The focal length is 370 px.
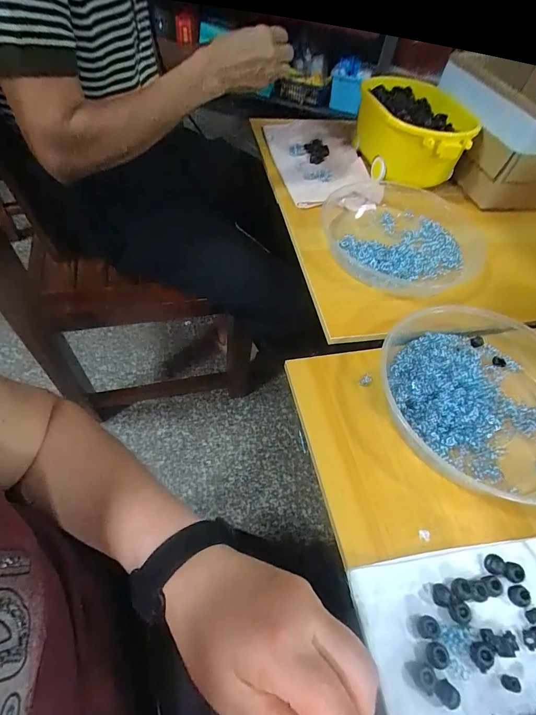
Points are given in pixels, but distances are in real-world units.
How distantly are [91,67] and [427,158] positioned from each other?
0.50m

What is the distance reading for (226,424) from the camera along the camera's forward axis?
925mm

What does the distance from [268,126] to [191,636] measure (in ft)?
2.64

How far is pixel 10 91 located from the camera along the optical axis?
399mm

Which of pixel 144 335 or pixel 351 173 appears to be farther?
pixel 144 335

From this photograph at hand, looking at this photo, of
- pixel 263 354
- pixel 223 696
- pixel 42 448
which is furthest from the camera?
pixel 263 354

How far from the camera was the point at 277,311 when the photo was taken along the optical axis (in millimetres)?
672

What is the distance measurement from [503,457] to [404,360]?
5.44 inches

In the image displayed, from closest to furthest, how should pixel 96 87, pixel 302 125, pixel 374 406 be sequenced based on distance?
pixel 374 406 → pixel 96 87 → pixel 302 125

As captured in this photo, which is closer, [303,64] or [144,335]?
[144,335]

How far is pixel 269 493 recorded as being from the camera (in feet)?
2.77

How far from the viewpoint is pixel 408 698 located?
0.858 feet

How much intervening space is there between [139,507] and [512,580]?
308 mm

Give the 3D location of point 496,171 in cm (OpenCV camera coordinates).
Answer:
(36.7, -30.0, 59.2)

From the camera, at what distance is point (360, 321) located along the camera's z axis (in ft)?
1.54

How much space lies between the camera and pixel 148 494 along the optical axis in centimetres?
28.5

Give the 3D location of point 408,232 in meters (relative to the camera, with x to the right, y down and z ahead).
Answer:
(0.217, -0.193, 0.566)

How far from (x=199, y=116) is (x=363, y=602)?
6.254 feet

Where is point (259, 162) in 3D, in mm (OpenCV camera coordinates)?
(-16, -374, 708)

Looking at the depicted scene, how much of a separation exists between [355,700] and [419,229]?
0.57m

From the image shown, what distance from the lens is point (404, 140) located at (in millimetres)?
579

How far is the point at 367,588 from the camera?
296 mm

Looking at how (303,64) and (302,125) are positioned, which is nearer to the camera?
(302,125)
